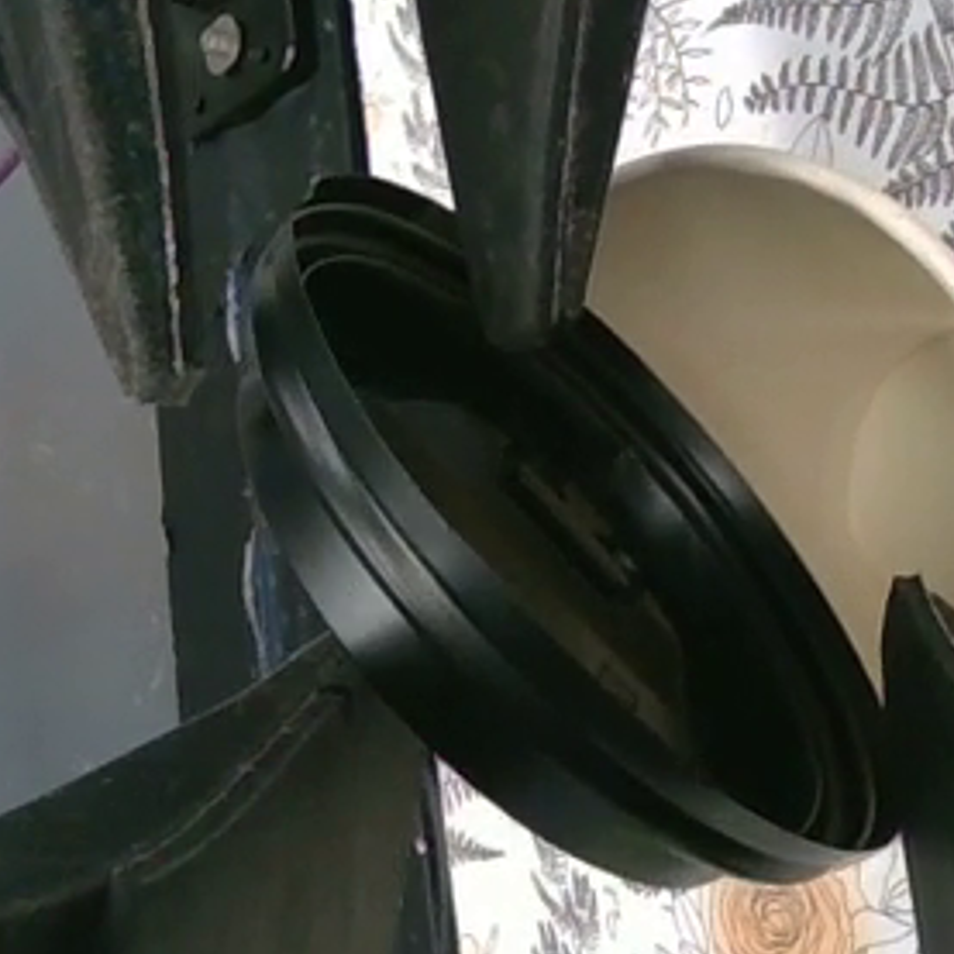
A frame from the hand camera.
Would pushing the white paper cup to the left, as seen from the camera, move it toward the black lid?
Yes
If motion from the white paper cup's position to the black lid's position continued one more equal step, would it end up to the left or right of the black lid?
Left
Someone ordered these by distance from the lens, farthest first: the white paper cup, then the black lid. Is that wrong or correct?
Correct
